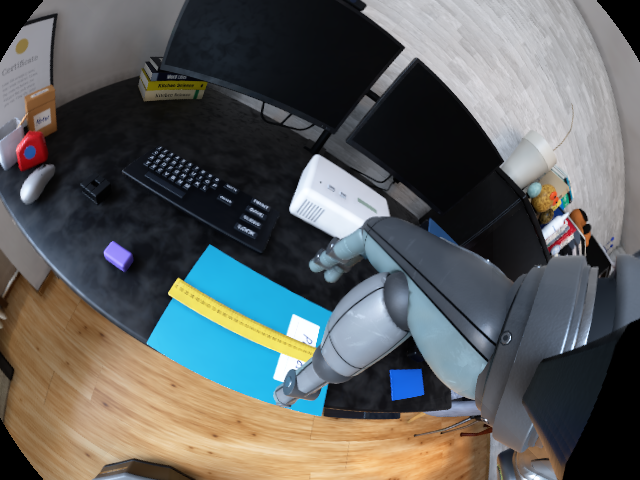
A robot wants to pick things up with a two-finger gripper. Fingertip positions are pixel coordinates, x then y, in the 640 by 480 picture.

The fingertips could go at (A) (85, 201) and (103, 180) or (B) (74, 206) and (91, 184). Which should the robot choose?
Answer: A

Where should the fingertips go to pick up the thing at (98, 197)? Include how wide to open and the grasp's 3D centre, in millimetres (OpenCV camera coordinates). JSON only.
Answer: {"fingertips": [[80, 199], [113, 185]], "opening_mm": 81, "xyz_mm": [-434, -93, 264]}

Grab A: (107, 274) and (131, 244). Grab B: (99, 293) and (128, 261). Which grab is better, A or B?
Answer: A

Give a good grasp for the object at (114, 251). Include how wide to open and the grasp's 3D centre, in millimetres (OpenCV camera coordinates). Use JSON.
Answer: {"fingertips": [[111, 271], [128, 247]], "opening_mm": 53, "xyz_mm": [-322, 30, 251]}

